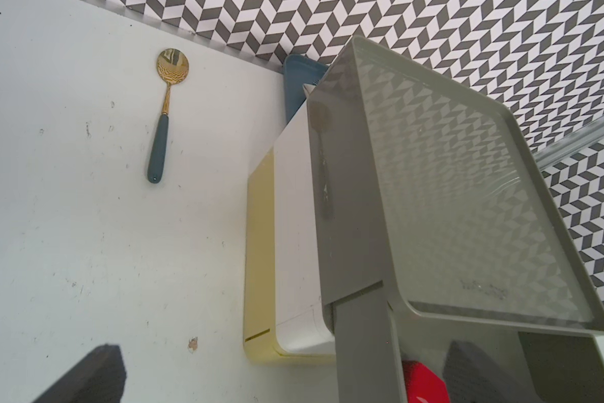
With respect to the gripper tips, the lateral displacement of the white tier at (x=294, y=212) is 2.4 cm to the right.
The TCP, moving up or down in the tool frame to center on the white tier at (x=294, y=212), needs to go 9.1 cm down.
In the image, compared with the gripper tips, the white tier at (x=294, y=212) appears higher.
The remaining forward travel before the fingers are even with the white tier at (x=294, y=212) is 19.0 cm.
